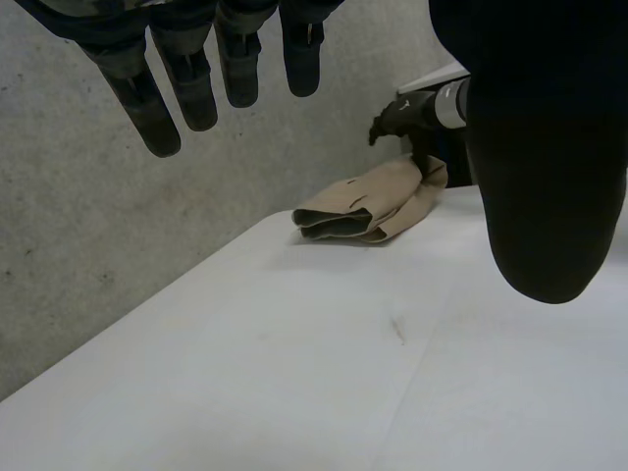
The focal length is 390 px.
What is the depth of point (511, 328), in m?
0.345
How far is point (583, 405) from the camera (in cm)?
25.8
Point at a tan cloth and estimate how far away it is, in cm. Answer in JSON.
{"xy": [374, 206], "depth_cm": 56.7}
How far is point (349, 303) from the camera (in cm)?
46.5
